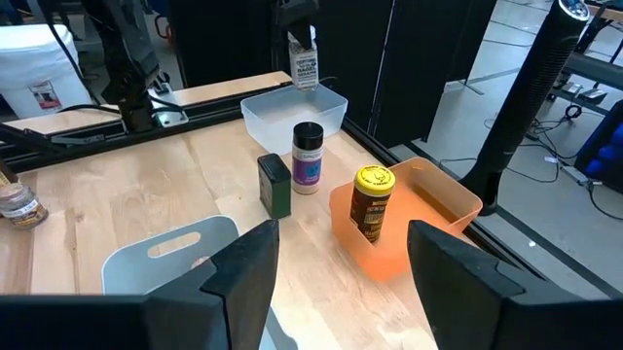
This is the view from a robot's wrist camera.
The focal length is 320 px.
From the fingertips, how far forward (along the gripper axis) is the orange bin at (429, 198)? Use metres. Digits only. 0.360
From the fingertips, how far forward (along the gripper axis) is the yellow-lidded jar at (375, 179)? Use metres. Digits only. 0.265
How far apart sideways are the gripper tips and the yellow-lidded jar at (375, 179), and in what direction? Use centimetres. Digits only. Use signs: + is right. 6.5
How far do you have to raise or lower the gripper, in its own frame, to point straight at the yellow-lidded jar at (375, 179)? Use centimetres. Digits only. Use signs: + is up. -8.4
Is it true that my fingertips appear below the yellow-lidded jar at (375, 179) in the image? yes
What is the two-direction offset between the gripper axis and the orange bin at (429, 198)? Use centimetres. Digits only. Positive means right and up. [17.4, -15.4]
